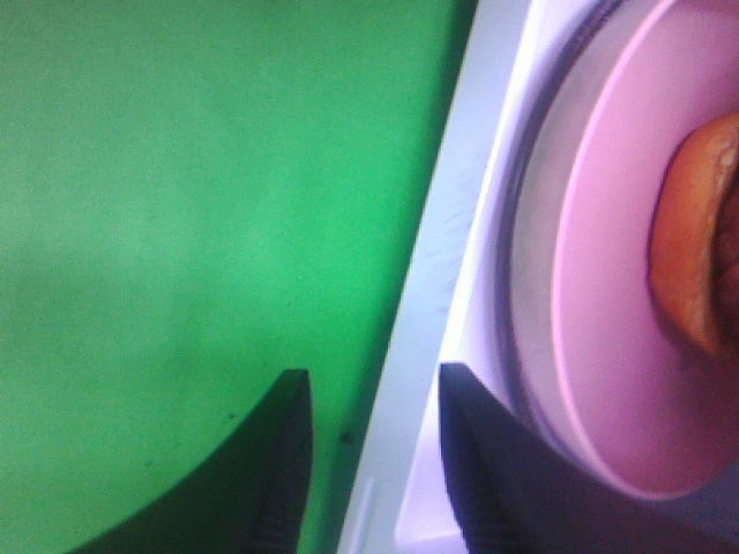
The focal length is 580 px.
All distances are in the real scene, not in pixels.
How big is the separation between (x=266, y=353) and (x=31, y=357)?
2.95 inches

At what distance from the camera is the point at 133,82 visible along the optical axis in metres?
0.171

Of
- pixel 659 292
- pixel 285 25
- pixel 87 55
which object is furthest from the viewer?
pixel 659 292

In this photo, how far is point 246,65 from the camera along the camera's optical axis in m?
0.190

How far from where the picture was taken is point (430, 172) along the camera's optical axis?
245 millimetres

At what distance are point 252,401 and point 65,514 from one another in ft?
0.218

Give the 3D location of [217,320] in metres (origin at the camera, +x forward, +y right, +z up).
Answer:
(0.201, -0.053, -0.022)

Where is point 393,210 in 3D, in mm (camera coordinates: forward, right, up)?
(238, 10, 19)

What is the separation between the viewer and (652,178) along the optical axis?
9.06 inches

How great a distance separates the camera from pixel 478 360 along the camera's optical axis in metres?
0.206

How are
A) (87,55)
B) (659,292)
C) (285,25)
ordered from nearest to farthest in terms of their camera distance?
(87,55)
(285,25)
(659,292)

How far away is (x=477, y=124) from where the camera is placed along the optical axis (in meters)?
0.198

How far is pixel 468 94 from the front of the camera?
0.675 feet

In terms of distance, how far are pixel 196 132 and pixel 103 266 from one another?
0.050m

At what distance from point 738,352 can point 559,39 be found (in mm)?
143

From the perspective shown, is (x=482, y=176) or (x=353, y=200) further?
(x=353, y=200)

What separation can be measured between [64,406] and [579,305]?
181 millimetres

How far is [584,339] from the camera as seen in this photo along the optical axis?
0.736 feet

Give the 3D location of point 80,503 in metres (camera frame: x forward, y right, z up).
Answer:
(0.186, -0.092, -0.079)

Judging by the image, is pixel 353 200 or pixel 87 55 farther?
pixel 353 200

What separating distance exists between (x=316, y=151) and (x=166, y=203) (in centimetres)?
5.8

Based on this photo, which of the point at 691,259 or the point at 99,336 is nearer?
the point at 99,336

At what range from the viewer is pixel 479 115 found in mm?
197
